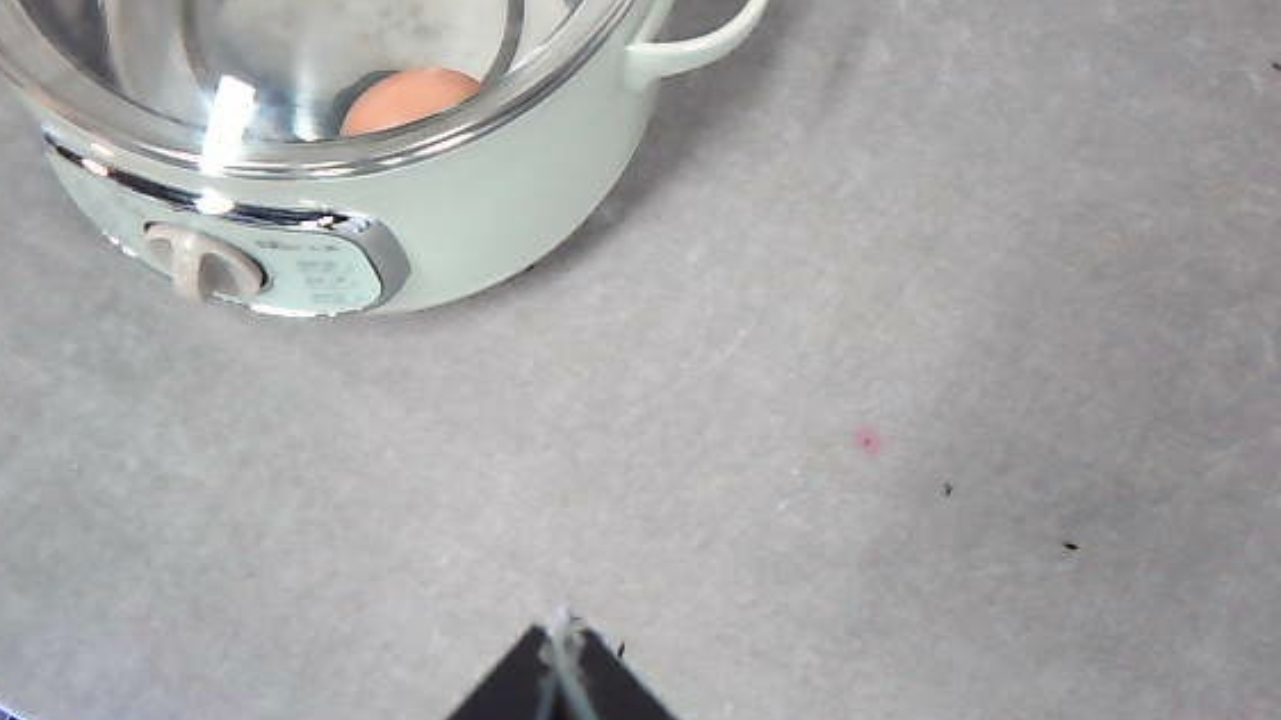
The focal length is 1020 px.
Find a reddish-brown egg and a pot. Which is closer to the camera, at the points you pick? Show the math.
Reddish-brown egg: at (411, 99), depth: about 35.3 cm
Pot: at (486, 167), depth: about 32.0 cm
Comparison: 32.0 < 35.3
Answer: pot
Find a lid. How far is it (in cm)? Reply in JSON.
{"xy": [121, 23], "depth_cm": 39.5}
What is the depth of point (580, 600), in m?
0.41
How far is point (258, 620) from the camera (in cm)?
40.4
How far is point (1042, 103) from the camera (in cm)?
45.3
